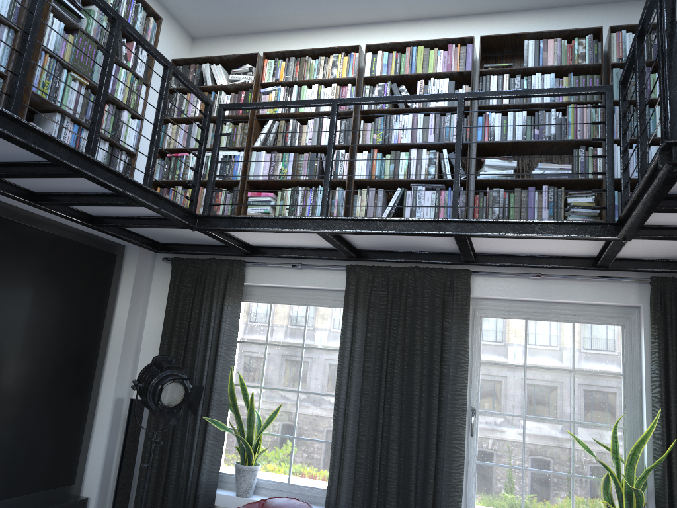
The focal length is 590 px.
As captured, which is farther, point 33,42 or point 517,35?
point 517,35

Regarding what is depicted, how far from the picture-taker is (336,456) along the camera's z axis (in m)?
4.17

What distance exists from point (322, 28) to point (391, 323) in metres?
2.69

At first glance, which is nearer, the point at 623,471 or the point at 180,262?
the point at 623,471

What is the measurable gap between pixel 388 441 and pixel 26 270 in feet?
8.94

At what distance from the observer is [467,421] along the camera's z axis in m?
4.18

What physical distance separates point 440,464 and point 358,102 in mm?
2502

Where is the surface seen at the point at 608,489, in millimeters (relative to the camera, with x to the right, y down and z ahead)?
(1707, 1639, 3704)

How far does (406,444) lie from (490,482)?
2.11 feet

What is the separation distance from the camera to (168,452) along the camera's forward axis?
4.50 metres

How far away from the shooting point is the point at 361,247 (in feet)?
14.5

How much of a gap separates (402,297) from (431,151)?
1097 mm

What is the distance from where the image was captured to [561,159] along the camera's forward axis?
4.32m

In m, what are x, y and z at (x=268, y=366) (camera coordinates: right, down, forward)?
(-0.56, 1.10, 4.73)

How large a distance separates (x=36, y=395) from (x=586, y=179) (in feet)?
13.2

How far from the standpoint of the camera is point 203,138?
13.3 feet

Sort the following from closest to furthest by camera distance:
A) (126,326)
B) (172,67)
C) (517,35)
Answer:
(172,67), (517,35), (126,326)

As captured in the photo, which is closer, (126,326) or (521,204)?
(521,204)

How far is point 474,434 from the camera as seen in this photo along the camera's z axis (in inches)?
163

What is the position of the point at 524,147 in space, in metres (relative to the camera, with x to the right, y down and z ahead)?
(1.35, -0.60, 4.25)

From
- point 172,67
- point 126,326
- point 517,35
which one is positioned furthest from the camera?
point 126,326

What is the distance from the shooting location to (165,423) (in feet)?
15.1

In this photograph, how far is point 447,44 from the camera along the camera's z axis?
15.1 ft
